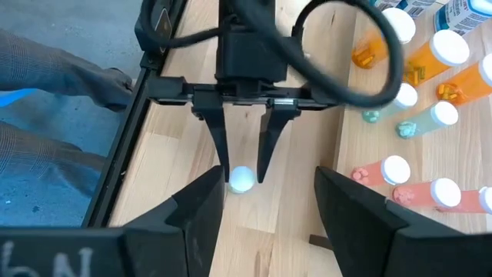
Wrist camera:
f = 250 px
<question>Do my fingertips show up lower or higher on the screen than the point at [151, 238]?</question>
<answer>higher</answer>
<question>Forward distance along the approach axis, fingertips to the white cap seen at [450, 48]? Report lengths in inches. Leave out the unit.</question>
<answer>8.2</answer>
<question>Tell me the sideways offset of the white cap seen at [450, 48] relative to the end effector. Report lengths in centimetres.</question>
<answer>right 22.7</answer>
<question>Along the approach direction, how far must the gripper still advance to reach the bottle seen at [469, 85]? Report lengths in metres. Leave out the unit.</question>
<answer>0.214</answer>
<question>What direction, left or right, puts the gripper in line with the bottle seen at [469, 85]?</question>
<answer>right</answer>
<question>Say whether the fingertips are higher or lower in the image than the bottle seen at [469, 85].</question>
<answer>lower</answer>
